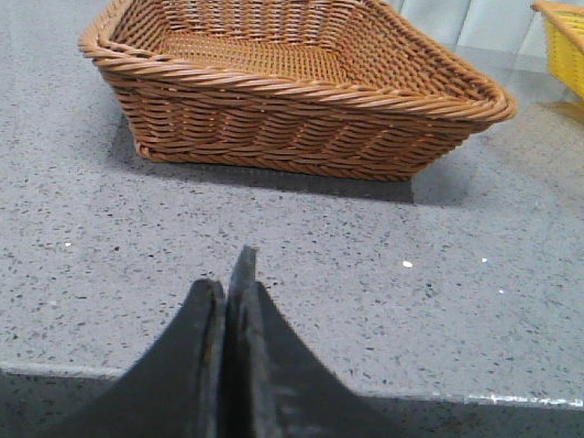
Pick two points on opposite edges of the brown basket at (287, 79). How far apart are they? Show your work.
Actual size ≈ 23.4 cm
Edges: (84, 57), (512, 94)
Size in pixels = √((512 - 84)² + (94 - 57)²) = 430 px
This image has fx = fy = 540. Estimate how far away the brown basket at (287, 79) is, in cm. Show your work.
Depth = focal length · actual size / size in pixels = 540 · 23.4 / 430 = 29.4 cm
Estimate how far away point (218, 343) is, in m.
0.099
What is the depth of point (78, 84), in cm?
41.4
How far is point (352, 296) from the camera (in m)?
0.235
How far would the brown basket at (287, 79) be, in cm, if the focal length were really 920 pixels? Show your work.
Depth = focal length · actual size / size in pixels = 920 · 23.4 / 430 = 50.1 cm
